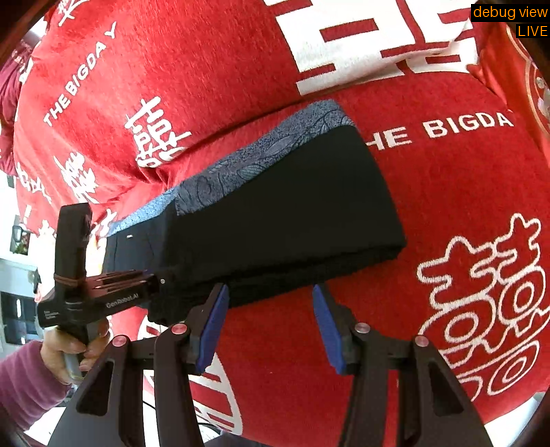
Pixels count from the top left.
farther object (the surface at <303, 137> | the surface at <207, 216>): The surface at <207, 216>
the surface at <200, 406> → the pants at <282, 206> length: 30.3 centimeters
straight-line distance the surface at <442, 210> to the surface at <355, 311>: 11.9 centimeters
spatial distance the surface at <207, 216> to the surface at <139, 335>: 31.0 centimeters
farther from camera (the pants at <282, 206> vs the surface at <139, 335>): The surface at <139, 335>
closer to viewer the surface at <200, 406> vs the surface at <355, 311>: The surface at <355, 311>
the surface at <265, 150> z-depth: 20.3 centimeters
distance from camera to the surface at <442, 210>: 14.0 centimeters
